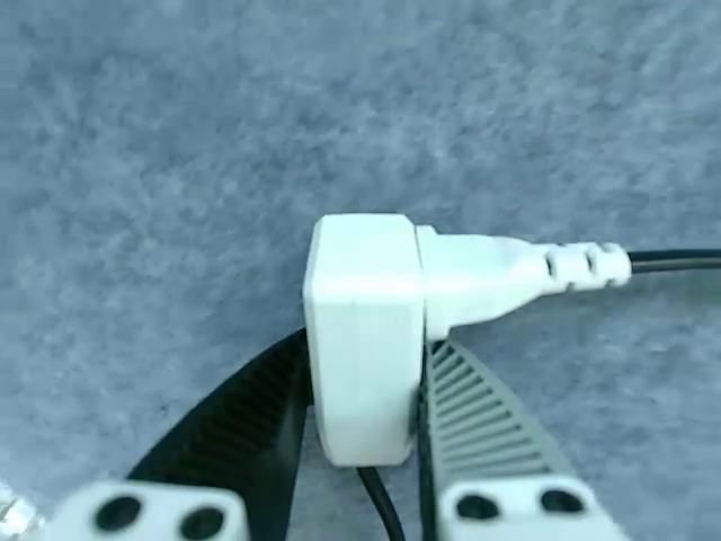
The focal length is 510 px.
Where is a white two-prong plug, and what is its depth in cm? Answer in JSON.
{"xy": [497, 277], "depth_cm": 9.6}
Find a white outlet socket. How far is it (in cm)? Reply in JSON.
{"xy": [362, 328], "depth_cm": 9.4}
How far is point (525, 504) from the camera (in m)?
0.072
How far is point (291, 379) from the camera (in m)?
0.108
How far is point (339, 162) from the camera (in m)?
0.112
